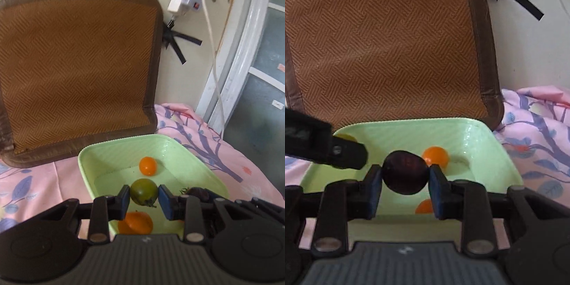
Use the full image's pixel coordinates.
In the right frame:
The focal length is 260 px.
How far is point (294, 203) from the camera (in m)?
0.075
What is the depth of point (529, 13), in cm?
40.7
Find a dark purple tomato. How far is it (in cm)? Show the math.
Location: (405, 171)
Edges: (397, 193), (412, 153)
Size in pixels = √((412 − 397)² + (193 − 153)²) = 43 px
True size ≈ 2.3 cm
Depth = focal length × true size / size in pixels = 260 × 2.3 / 43 = 13.9 cm
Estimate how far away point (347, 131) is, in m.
0.302
